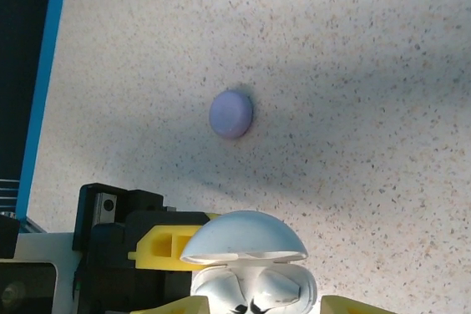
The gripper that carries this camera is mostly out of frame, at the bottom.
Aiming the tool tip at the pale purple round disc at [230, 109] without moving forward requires 3 cm to the left and 0 cm up.
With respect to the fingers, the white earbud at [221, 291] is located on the left.
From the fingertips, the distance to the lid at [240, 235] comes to 3 cm.
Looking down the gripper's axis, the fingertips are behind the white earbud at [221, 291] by 2 cm.
